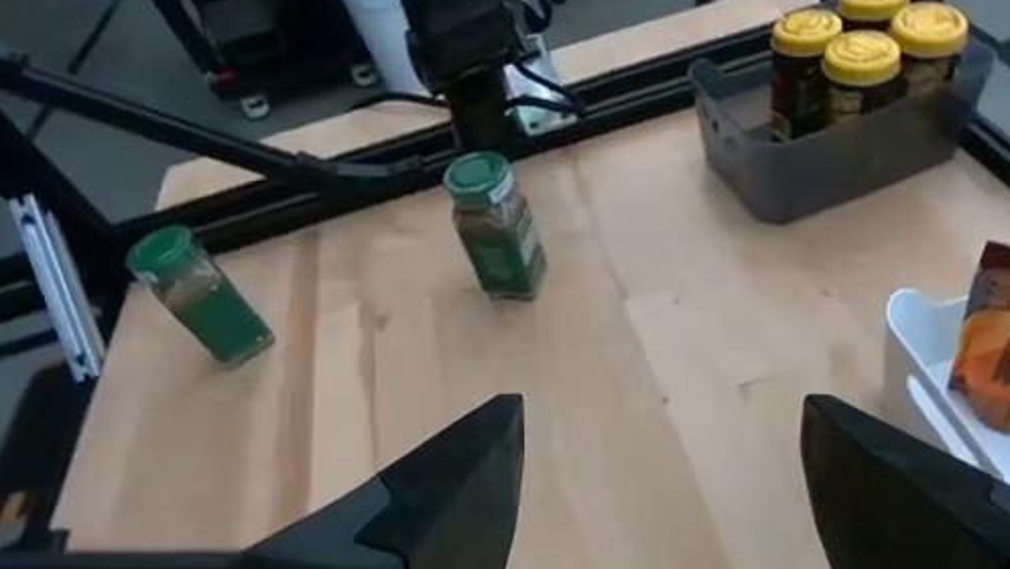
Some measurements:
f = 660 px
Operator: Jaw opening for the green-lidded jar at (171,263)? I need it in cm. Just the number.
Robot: 4.2
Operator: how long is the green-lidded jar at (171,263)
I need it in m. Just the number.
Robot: 0.111
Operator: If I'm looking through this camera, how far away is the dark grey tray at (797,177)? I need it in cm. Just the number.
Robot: 46.7
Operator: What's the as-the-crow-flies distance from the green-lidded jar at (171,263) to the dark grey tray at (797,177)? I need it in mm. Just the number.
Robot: 433
